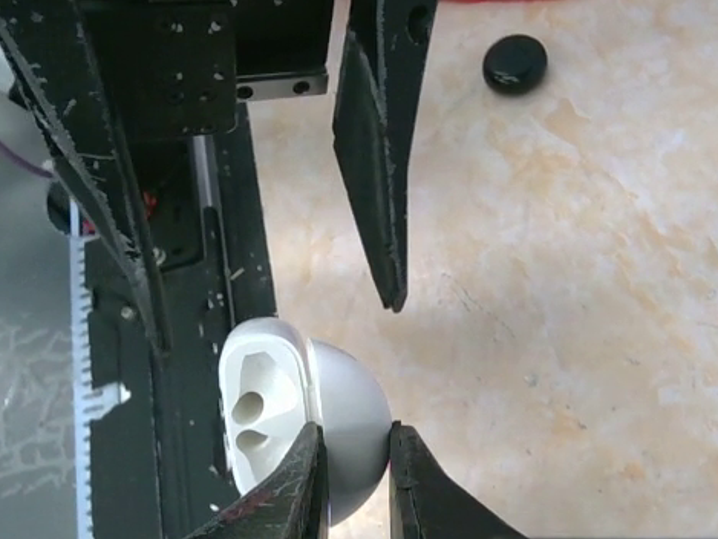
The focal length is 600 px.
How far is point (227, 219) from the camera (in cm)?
49.0
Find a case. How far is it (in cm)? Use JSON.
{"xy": [276, 411], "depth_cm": 14.7}
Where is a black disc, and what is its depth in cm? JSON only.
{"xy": [515, 62], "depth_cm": 45.1}
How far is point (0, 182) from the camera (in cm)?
54.2
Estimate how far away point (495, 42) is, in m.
0.459
